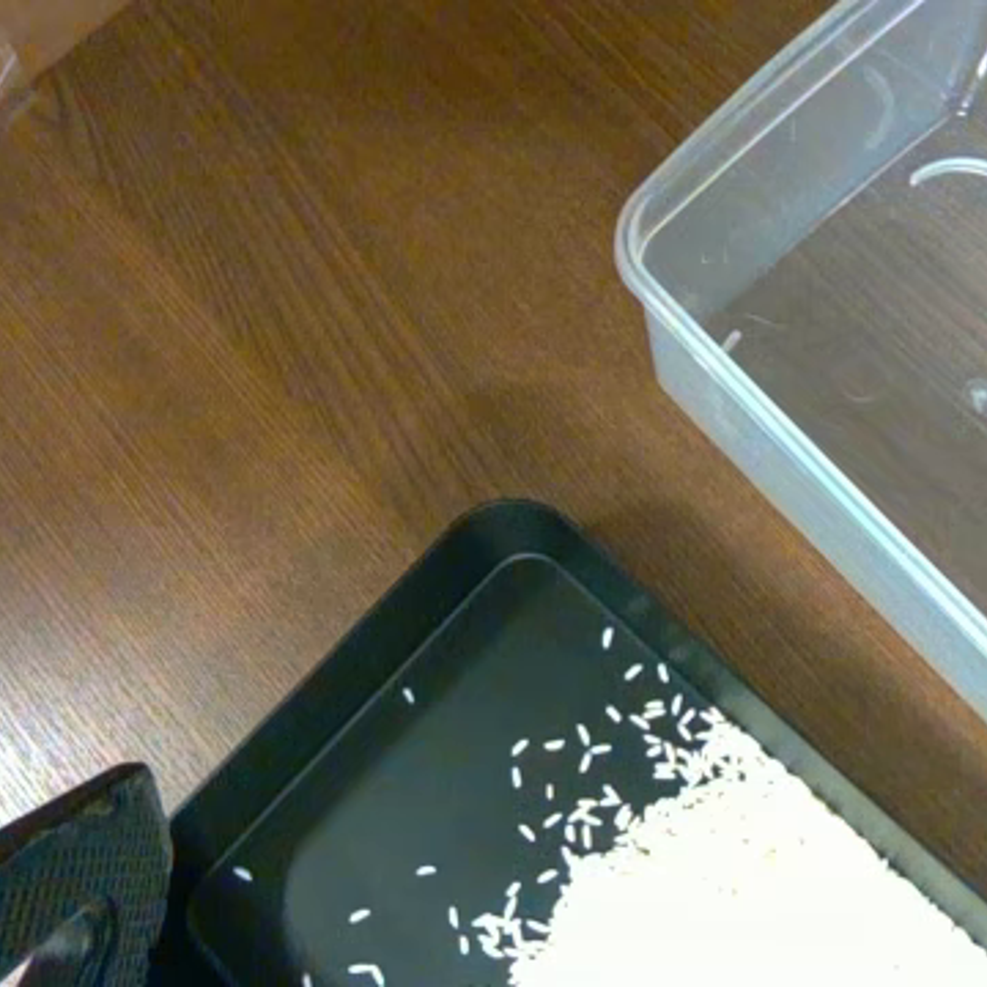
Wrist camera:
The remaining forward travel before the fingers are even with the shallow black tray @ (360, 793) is 145 mm.
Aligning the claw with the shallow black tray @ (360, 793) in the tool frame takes 79 mm to the left and 142 mm down.
